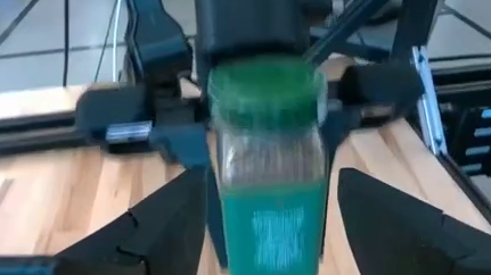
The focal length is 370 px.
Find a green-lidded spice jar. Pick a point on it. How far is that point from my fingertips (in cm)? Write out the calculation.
Where the fingertips would meet: at (274, 181), depth ≈ 11.0 cm
Green-lidded spice jar: at (266, 89), depth ≈ 13.4 cm
Forward = object depth - fingertip depth = 13.4 - 11.0 = 2.4 cm
Right of the fingertips ≈ -0.1 cm
Down from the fingertips ≈ -2.9 cm
Straight-line distance = √(forward² + right² + down²) = √(2.4² + (-0.1)² + (-2.9)²) = 3.8 cm
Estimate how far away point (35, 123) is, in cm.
56.3
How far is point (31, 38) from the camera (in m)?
2.862
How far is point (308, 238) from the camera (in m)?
0.155
